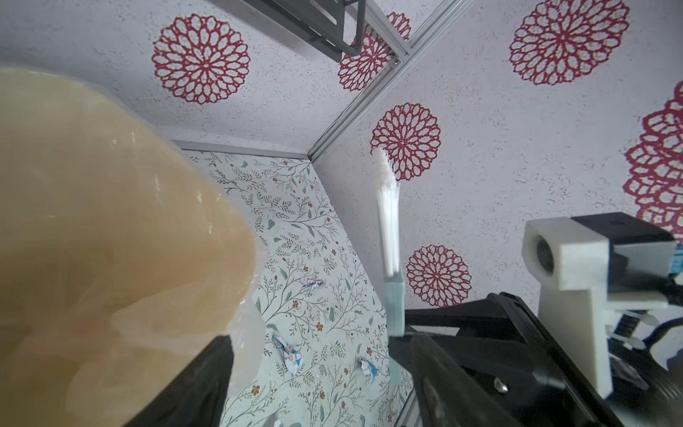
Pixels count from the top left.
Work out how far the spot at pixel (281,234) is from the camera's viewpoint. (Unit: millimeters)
592 millimeters.
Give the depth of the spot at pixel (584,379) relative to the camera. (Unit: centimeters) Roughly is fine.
13 centimeters.
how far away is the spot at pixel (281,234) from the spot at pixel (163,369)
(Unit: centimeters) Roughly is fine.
46 centimeters.
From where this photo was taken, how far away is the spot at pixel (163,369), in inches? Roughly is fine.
5 inches.
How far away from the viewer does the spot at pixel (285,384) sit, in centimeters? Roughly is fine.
43 centimeters.
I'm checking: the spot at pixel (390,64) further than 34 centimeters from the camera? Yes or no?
Yes.
